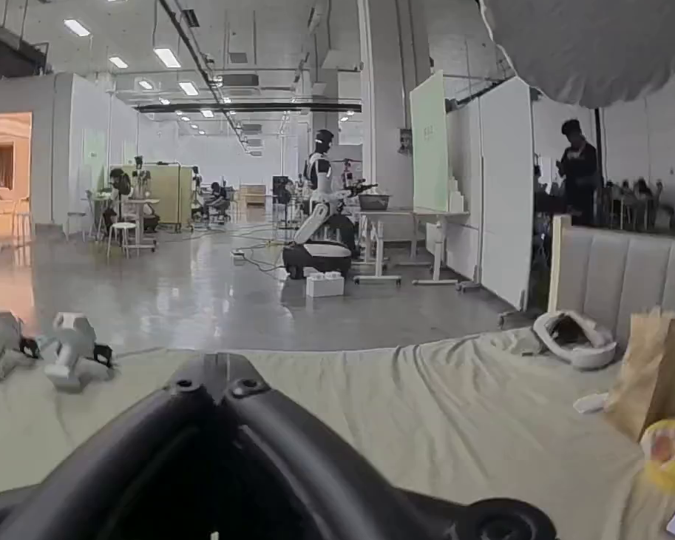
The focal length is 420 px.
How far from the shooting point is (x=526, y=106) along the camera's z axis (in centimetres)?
277.0

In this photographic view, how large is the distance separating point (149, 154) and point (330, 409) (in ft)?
23.235

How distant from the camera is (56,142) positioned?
221.57 inches

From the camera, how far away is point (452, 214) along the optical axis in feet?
13.520

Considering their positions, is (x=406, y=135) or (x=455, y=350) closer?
(x=455, y=350)

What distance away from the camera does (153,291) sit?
12.278 ft

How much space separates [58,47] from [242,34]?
3.680m

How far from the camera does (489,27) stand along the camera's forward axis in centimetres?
124.3

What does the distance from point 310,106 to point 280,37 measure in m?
1.618

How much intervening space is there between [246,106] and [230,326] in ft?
16.962

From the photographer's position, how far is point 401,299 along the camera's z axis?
3763 millimetres

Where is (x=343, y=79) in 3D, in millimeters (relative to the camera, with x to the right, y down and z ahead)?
(223, -3383, 7100)

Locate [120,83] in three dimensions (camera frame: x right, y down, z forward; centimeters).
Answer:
(-390.1, -336.2, 638.8)

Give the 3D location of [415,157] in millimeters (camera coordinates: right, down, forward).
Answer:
(954, -1284, 4872)

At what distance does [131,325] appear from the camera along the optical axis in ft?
9.237

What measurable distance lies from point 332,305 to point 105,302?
76.58 inches

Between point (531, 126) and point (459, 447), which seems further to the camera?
point (531, 126)

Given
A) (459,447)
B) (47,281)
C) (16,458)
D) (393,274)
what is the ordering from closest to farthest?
1. (16,458)
2. (459,447)
3. (47,281)
4. (393,274)

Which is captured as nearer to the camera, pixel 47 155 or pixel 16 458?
pixel 16 458

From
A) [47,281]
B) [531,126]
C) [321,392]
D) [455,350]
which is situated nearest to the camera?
[321,392]

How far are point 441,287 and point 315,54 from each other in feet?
17.233

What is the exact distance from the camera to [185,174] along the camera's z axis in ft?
21.863

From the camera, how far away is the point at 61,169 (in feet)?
18.821
